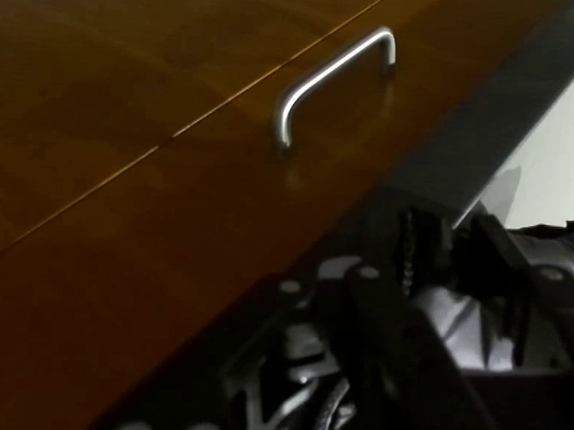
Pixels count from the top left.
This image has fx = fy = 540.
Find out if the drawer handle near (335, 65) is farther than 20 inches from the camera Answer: No
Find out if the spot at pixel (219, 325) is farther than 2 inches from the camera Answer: Yes
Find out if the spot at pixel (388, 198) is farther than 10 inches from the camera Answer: No
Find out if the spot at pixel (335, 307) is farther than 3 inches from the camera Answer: Yes
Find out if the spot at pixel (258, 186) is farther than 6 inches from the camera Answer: Yes
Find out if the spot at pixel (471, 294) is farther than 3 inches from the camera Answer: Yes
